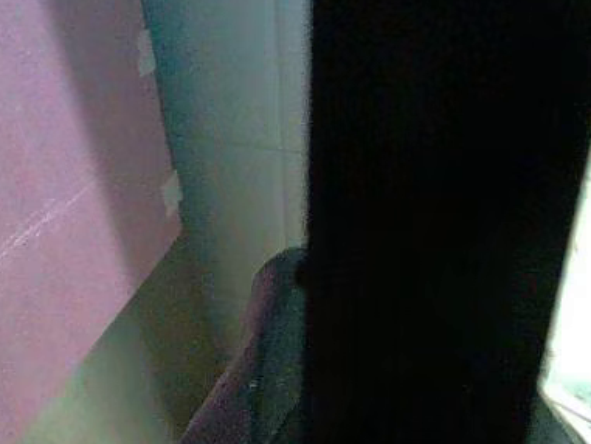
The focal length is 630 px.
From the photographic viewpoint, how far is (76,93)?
0.451 meters

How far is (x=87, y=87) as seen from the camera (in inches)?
18.24

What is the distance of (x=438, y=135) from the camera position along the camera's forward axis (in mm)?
51

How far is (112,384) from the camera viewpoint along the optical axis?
0.593 meters

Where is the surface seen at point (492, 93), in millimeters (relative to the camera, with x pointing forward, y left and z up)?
(50, -15, 10)

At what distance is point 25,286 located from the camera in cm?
42.0

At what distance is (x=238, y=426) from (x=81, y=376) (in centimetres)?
51.4

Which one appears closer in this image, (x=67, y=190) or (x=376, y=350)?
(x=376, y=350)

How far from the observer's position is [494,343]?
0.166ft

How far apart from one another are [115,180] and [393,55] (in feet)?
1.603

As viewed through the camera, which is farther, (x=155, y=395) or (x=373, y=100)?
(x=155, y=395)

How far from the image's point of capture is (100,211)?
0.499 metres

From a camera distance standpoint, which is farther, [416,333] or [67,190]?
[67,190]

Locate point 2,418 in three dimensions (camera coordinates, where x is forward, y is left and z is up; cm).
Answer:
(41.4, 19.1, -12.8)

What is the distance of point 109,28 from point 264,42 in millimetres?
182

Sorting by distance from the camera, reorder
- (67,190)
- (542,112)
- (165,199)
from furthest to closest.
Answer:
(165,199) → (67,190) → (542,112)

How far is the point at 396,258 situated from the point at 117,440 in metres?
0.637

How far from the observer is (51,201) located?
437mm

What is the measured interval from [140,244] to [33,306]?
0.496 ft

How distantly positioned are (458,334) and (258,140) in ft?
2.154

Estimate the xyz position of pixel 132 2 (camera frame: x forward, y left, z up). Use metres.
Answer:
(0.511, 0.125, 0.169)

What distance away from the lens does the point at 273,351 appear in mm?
73

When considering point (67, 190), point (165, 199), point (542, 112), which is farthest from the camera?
point (165, 199)
